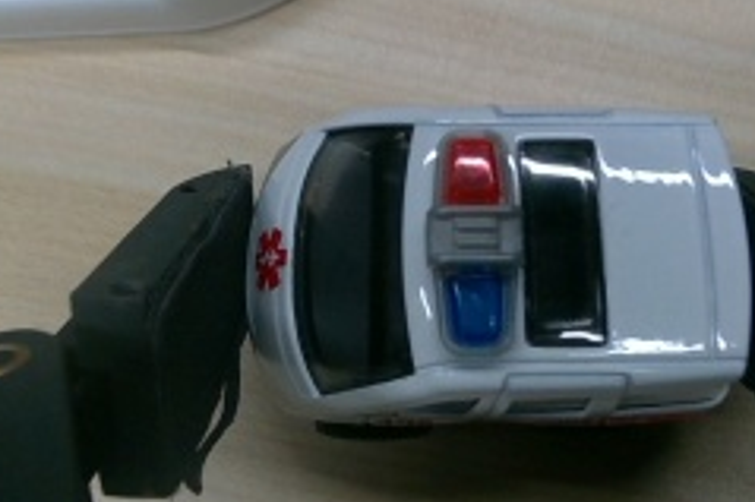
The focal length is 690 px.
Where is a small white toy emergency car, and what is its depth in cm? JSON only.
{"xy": [500, 263], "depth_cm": 6.9}
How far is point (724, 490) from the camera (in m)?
0.101
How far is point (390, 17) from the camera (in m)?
0.123
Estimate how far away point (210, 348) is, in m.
0.075
